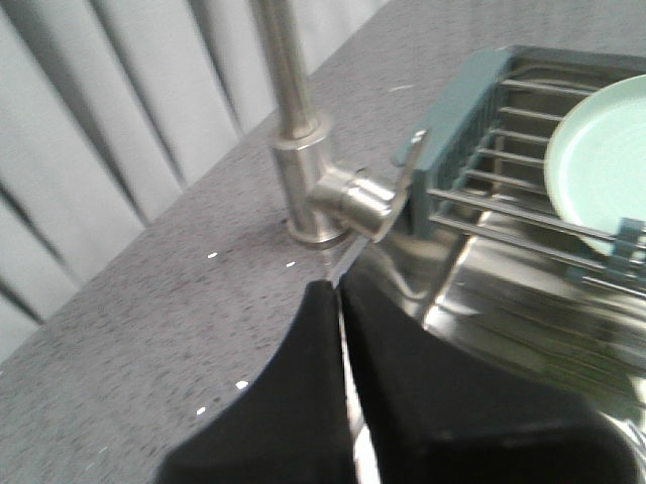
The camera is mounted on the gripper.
Work out how far the point at (570, 128) is from the point at (576, 99). Report lengths in cm. Number only. -> 6.1
The point at (570, 128) or the point at (369, 31): which one is farther away from the camera? -> point at (369, 31)
depth of the point at (523, 80)
Report lengths in cm. Number only. -> 47.4
